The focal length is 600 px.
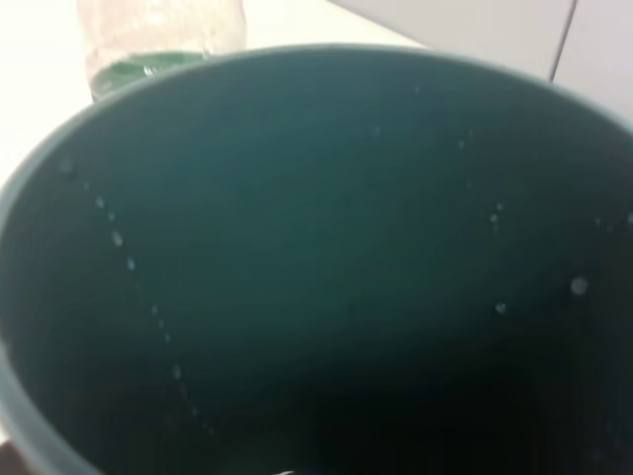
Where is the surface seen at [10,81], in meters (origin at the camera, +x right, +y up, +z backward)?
(-0.197, 0.100, -0.389)

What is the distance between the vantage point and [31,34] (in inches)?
18.03

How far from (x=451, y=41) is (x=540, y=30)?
0.262ft

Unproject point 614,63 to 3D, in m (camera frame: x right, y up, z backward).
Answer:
(0.190, 0.112, -0.390)

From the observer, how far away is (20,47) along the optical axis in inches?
17.17

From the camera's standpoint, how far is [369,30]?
542mm

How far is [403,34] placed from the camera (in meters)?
0.523

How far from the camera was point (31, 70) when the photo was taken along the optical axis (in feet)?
1.328

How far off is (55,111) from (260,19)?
0.243 meters

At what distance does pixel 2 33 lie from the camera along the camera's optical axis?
0.455 meters

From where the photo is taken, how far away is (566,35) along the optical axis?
0.409m

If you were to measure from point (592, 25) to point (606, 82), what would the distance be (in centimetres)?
3.8

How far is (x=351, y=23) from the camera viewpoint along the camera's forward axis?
21.87 inches

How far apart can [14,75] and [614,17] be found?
38.4 centimetres

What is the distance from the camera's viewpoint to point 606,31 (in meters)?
0.385

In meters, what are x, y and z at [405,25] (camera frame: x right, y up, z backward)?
(0.074, 0.182, -0.517)
